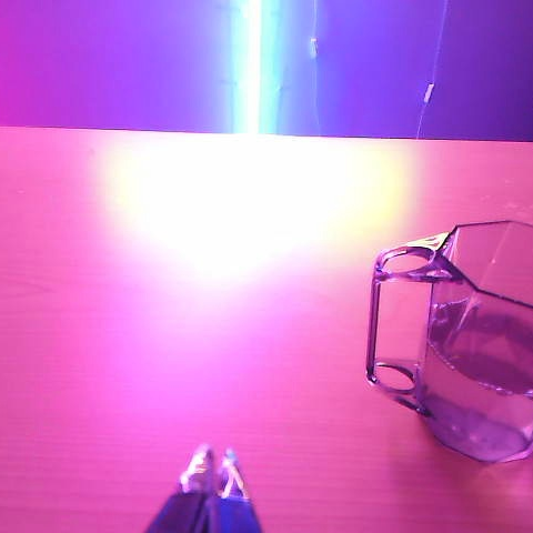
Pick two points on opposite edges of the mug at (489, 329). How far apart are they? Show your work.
Real size ≈ 12.2 cm
Edges: (480, 459), (498, 221)
Size in pixels = √((498 - 480)² + (459 - 221)²) = 239 px
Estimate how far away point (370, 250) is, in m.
0.444
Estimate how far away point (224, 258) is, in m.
0.428
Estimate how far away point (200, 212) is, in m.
0.501
